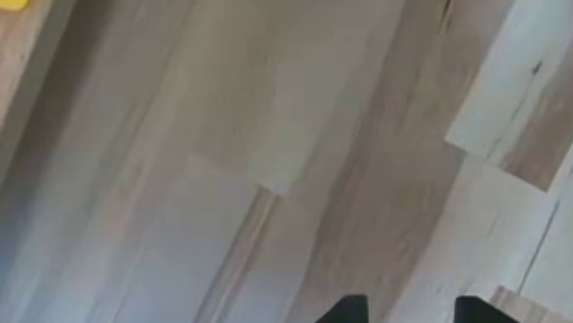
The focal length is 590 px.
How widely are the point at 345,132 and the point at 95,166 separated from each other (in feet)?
0.33

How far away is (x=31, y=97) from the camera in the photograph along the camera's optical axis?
0.22m

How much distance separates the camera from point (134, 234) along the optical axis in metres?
0.25

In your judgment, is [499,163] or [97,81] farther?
[97,81]

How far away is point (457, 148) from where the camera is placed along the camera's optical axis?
0.740ft

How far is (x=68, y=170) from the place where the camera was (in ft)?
0.83

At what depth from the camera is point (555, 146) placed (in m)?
0.22

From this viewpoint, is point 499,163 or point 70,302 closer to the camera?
point 499,163

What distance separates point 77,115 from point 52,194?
3.3 centimetres

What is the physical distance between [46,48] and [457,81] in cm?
14.8

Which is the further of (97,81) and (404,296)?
(97,81)

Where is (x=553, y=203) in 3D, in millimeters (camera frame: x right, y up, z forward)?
(104, -16, 217)

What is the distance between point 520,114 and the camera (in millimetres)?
222

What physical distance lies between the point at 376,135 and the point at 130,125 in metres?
0.10

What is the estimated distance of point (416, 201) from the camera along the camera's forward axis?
0.23 m

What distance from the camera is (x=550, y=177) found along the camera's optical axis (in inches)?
8.60

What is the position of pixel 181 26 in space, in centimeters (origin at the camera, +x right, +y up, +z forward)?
(-4.0, 5.3, 24.8)

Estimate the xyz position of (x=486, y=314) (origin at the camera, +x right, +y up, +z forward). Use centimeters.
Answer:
(3.2, -2.4, 9.0)

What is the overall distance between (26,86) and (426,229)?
151 millimetres

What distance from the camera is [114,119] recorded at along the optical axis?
0.822ft

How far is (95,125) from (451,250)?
151mm
